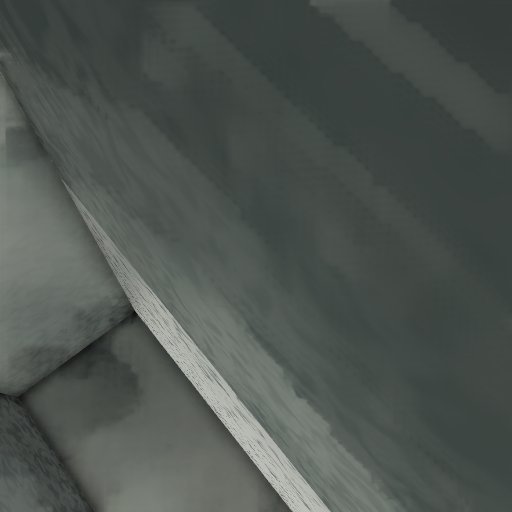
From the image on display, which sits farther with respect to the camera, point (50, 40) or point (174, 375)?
point (174, 375)

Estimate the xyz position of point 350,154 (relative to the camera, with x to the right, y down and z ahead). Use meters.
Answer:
(0.018, -0.019, 0.082)

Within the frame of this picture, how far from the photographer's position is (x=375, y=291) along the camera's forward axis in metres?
0.105

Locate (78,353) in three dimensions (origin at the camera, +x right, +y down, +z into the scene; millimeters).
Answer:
(-441, 242, 1080)

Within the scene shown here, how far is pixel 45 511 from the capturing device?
29.26 inches

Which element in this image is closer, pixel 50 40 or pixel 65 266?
pixel 50 40

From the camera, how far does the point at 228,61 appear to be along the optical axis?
95 mm

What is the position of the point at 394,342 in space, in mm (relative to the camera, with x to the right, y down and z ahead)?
(36, 22, 113)

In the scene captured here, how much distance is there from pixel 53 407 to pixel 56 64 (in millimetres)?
1003

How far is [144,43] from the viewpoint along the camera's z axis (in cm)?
12.3

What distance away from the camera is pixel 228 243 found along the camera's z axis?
172 mm

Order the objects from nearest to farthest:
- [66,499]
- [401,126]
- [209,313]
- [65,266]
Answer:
[401,126] → [209,313] → [65,266] → [66,499]

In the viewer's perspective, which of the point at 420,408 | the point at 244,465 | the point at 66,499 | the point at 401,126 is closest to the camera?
the point at 401,126

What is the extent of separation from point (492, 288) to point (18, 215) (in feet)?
1.942

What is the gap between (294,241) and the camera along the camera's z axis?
0.405 feet

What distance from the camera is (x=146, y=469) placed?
39.28 inches

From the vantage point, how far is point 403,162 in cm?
7.2

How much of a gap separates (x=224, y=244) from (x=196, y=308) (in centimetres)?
16.3

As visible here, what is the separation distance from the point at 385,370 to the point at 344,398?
5.3cm

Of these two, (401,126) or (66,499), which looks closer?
(401,126)

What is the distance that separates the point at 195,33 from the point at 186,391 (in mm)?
1059

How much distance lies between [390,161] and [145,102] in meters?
0.104

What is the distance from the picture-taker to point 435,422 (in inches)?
4.81
